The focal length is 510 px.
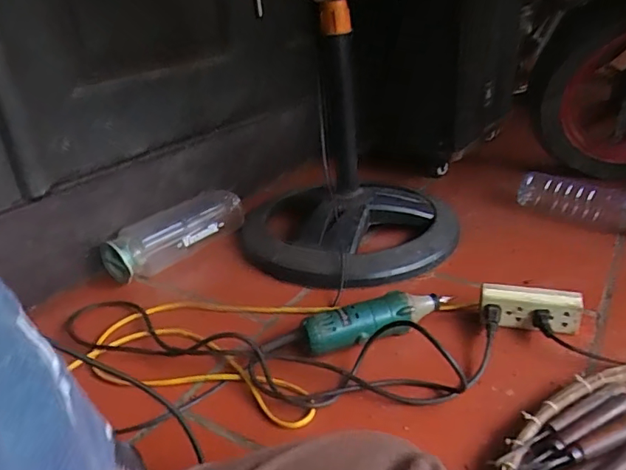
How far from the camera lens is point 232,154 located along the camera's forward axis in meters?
1.169

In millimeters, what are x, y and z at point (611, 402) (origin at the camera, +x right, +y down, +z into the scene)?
(314, 176, 520)

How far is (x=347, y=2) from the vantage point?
77.6cm

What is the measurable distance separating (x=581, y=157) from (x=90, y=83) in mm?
987

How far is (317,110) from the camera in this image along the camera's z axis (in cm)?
107.0

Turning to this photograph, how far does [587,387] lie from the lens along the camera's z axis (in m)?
0.549

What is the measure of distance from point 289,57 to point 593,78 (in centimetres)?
71.0

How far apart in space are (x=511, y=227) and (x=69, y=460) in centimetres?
95.0

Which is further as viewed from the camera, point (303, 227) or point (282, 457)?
point (303, 227)

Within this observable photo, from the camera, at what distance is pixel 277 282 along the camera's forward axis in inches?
33.41

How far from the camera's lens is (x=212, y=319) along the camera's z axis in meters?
0.789

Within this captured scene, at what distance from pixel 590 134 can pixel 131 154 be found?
0.939 metres

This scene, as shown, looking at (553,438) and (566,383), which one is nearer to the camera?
(553,438)

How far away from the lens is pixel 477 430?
0.568 metres

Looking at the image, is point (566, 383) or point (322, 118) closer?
point (566, 383)

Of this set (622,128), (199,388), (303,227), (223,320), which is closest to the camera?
(199,388)

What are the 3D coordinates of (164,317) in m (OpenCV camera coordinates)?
(-0.224, 0.125, 0.800)

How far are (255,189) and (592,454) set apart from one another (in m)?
0.876

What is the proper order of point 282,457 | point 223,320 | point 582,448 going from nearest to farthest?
1. point 282,457
2. point 582,448
3. point 223,320

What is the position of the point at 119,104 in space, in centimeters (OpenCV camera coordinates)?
(-32.8, -22.2, 90.3)

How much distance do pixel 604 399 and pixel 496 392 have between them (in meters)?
0.113

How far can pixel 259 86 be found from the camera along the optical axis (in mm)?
1118

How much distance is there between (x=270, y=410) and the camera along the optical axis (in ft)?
1.939
